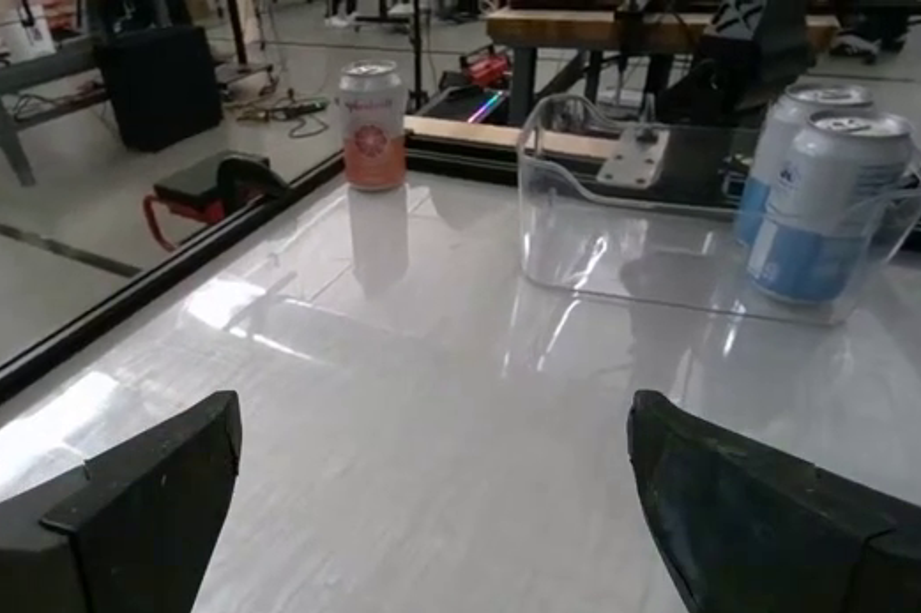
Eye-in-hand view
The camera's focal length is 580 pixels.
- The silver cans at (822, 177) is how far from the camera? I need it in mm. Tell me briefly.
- In camera coordinates, the silver cans at (822, 177) has a depth of 367 mm.
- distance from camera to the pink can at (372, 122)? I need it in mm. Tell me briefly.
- The depth of the pink can at (372, 122) is 587 mm.
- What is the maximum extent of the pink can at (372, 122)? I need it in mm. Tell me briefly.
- At full length, the pink can at (372, 122) measures close to 131 mm.
